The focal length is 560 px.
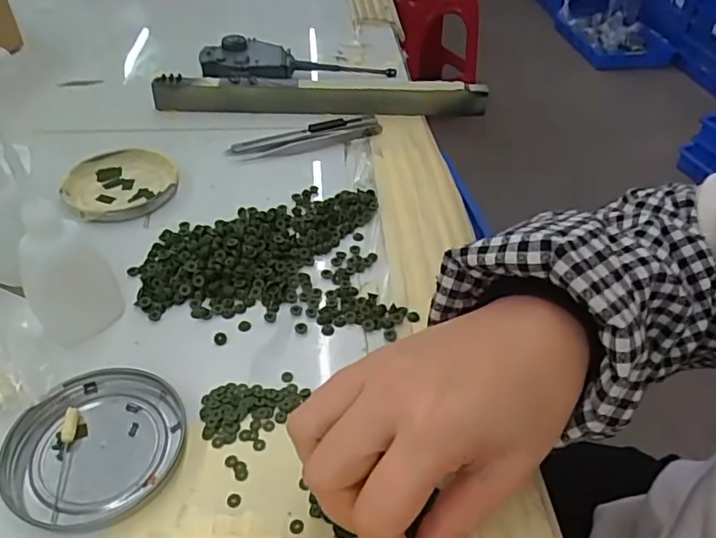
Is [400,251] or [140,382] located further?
[400,251]

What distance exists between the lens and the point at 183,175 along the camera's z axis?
426 mm

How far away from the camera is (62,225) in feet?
0.926

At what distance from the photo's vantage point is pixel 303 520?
0.800 feet

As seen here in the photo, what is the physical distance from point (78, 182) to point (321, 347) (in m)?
0.239

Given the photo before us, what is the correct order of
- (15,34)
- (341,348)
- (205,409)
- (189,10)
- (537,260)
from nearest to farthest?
(537,260), (205,409), (341,348), (15,34), (189,10)

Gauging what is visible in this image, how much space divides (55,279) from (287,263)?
131 millimetres

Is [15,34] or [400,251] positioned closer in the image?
[400,251]

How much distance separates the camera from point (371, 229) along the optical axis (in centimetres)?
38.8

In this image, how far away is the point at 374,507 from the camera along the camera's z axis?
0.648 feet

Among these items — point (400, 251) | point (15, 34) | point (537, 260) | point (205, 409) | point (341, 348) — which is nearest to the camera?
point (537, 260)

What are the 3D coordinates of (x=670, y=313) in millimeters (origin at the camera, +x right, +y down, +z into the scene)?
(153, 22, 274)

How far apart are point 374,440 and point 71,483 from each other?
14.6cm

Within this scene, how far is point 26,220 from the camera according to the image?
0.270 m

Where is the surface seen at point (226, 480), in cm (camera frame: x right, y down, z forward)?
(-6.0, 9.7, 25.7)

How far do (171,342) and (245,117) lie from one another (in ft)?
0.848

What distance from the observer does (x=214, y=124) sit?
1.618 feet

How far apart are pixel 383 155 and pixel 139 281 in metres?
0.212

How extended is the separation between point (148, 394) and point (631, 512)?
32.6 cm

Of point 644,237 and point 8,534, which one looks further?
point 644,237

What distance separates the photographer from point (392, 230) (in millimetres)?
382

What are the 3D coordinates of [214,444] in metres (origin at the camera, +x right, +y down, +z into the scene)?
(-0.069, 0.084, 0.269)

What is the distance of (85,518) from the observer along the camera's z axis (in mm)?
240
